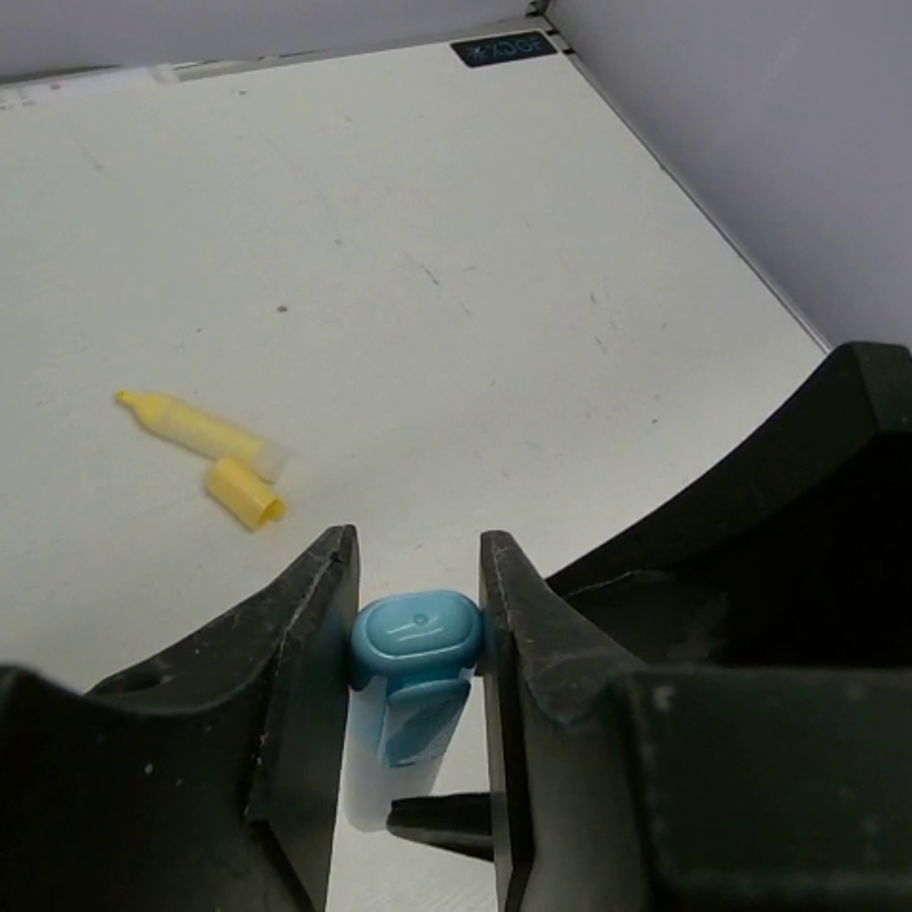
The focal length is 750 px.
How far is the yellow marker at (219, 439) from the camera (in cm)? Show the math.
True span ≈ 10.2 cm
Endpoints: (116, 395), (282, 467)
Apparent span = √((282 - 116)² + (467 - 395)²) = 181 px
Distance from the camera = focal length × true span / apparent span = 750 × 10.2 / 181 = 42.3 cm
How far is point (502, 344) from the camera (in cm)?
52.4
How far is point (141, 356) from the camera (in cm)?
44.5
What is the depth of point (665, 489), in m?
0.506
